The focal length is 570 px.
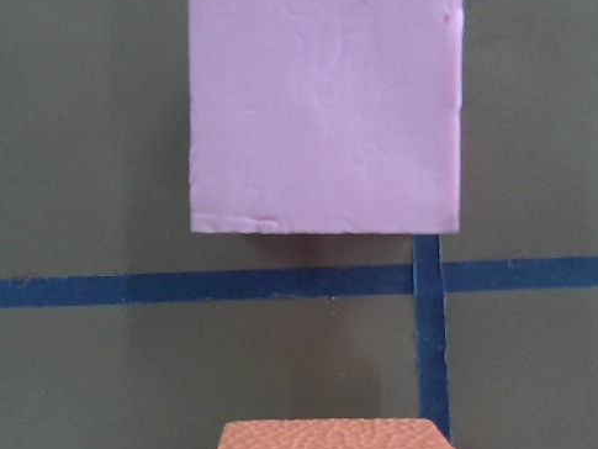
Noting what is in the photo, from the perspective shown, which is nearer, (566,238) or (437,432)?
(437,432)

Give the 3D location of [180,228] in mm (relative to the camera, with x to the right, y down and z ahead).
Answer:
(-38, 1, 185)

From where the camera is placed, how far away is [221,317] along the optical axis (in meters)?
0.184

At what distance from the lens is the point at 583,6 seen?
0.590ft

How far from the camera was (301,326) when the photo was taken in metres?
0.183

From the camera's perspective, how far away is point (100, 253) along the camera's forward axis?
0.610ft

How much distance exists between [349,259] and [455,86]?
0.234ft

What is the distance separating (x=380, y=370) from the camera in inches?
7.18

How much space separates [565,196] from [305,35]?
4.04 inches

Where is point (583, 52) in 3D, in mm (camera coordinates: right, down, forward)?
(88, -53, 180)

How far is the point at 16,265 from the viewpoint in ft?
0.613

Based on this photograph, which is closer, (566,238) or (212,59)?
(212,59)

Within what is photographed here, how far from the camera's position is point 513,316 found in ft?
0.594

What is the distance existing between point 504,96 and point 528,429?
0.346 feet

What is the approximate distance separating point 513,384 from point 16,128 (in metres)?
0.180

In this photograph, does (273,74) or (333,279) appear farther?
(333,279)

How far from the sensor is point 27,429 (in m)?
0.187

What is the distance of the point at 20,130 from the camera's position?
187 mm

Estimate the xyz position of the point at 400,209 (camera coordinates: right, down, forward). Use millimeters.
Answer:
(22, -3, 128)

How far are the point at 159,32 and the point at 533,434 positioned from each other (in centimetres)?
17.5

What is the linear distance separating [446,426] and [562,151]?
0.309ft
